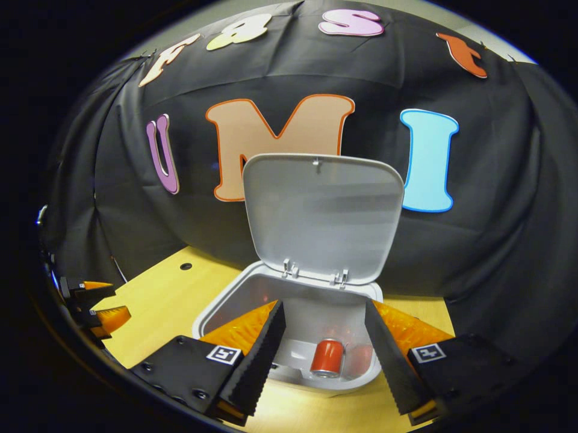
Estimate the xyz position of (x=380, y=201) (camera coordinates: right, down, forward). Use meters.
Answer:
(0.094, -0.019, 0.184)

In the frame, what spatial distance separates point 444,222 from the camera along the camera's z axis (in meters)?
0.359

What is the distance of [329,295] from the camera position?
0.837 ft

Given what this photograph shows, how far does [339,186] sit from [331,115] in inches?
10.47

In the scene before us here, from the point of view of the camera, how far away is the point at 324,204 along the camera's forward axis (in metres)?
0.211

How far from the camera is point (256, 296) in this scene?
0.277 m

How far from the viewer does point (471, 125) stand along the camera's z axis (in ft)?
0.859

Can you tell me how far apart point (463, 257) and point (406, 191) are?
0.925ft

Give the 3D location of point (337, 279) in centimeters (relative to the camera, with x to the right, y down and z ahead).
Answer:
(6.5, 10.2, 25.2)

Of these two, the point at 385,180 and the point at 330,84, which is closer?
the point at 385,180

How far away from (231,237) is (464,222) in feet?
2.207

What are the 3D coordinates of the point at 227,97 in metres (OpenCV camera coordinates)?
(-0.173, -0.335, 0.380)

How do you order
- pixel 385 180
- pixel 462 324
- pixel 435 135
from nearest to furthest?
1. pixel 385 180
2. pixel 435 135
3. pixel 462 324

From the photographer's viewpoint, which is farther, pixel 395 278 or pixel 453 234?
pixel 395 278

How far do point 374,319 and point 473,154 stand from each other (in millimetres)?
504

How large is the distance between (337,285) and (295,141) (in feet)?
1.099

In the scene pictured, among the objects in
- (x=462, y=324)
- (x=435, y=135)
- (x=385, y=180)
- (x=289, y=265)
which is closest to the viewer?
(x=385, y=180)

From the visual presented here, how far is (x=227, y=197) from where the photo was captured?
1.628 ft

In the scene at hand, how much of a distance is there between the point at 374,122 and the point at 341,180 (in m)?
0.284

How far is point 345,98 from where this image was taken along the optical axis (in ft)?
1.085

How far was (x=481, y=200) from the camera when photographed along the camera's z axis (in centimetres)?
30.1

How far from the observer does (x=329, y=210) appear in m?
0.212

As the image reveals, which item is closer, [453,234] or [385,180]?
[385,180]
